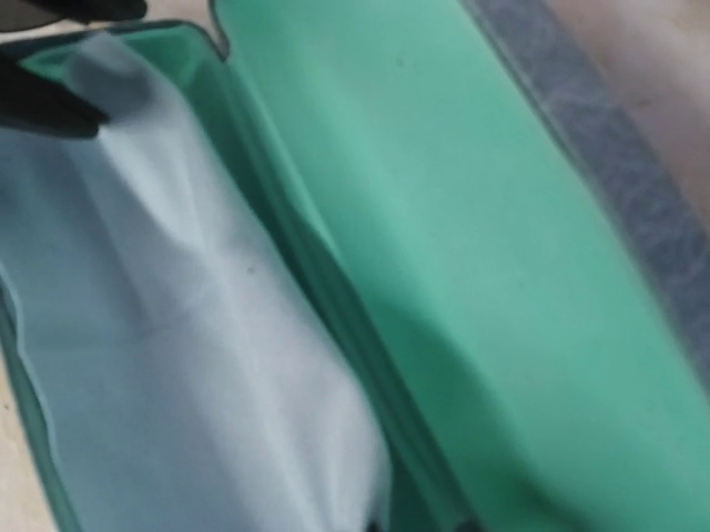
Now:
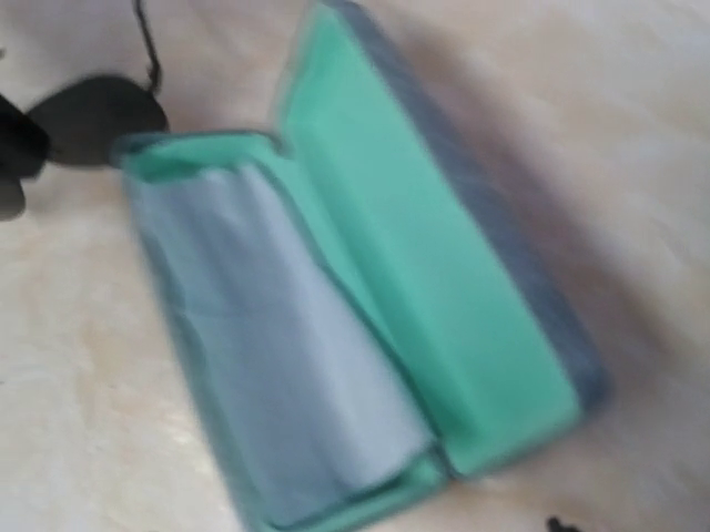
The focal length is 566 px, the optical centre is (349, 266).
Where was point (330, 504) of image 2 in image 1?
out of view
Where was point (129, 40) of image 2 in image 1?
out of view
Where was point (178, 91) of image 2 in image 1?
out of view
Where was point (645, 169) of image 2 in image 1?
out of view
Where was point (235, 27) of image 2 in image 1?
out of view
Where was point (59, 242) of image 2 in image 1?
out of view
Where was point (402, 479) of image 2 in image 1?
out of view
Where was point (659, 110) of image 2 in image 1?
out of view
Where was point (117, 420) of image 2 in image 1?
[16, 451]
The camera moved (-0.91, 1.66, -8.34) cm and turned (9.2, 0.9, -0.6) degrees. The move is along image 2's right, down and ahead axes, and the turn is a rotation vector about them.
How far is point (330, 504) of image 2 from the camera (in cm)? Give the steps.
Match in image 1: out of view, so can't triangulate
Depth ≈ 16.4 cm
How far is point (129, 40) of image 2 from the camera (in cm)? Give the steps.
Match in image 1: out of view, so can't triangulate
Depth ≈ 31.1 cm
